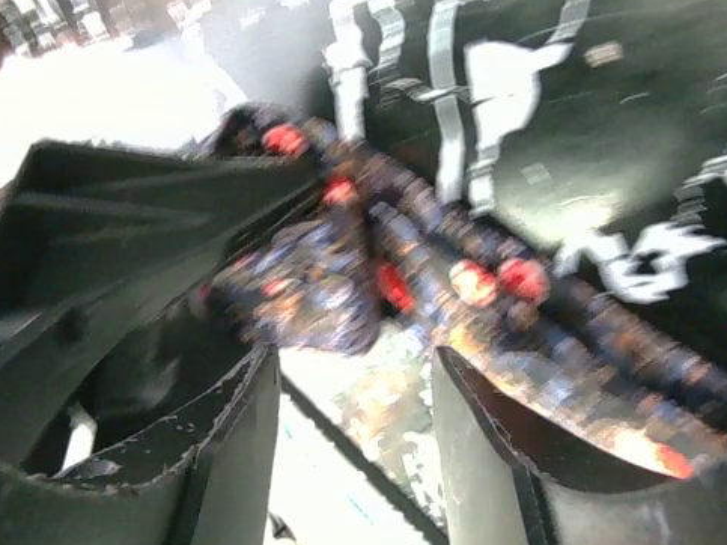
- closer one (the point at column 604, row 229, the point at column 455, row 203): The point at column 604, row 229.
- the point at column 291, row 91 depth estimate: 172 millimeters.
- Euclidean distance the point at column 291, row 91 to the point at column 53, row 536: 147 millimeters.
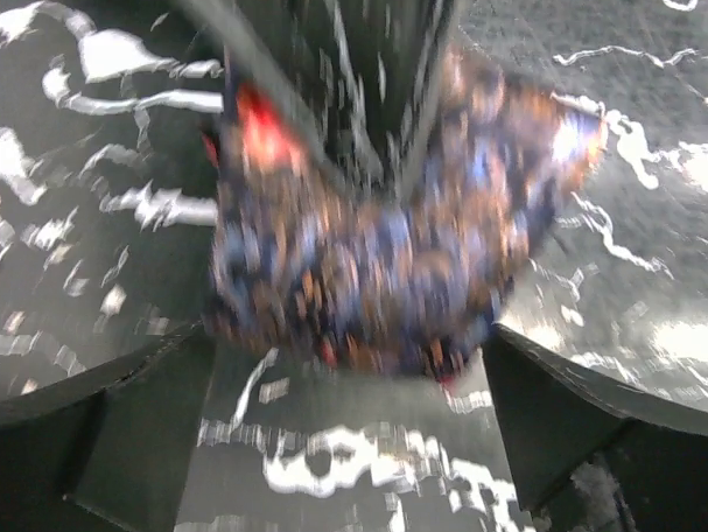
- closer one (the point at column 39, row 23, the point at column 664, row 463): The point at column 664, row 463.
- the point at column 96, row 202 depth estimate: 152 millimeters.
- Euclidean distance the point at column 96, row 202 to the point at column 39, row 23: 56 millimeters.
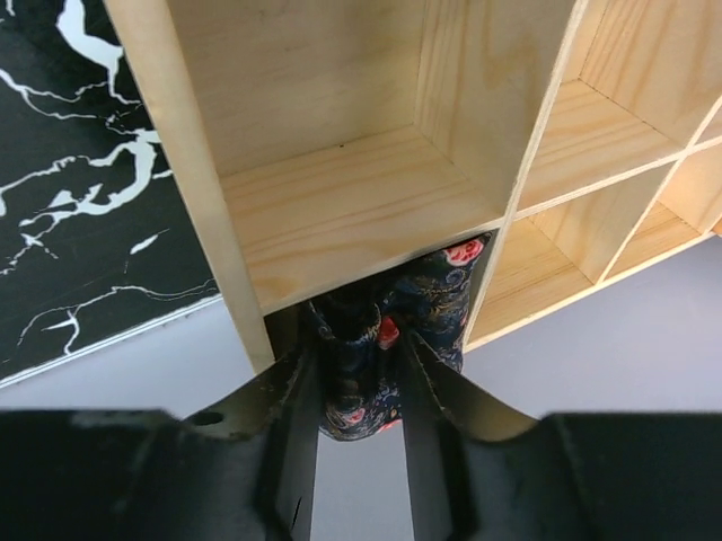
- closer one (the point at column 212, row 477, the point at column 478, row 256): The point at column 212, row 477.
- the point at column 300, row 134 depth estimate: 128 millimeters.
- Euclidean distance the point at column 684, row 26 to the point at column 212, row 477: 167 millimeters.
